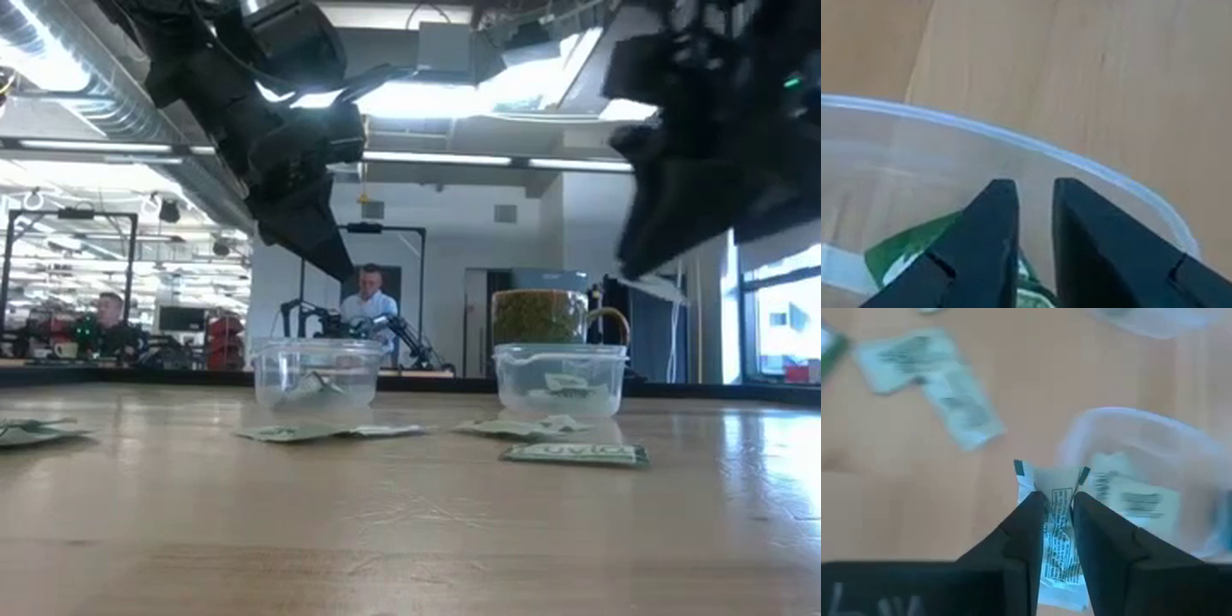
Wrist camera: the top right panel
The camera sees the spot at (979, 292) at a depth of 7 cm.
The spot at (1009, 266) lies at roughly 8 cm from the camera.
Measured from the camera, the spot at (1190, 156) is 23 cm away.
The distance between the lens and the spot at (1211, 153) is 23 cm.
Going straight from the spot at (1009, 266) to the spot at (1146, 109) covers 16 cm.
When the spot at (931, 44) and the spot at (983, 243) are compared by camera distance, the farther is the spot at (931, 44).
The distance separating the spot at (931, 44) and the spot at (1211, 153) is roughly 11 cm.
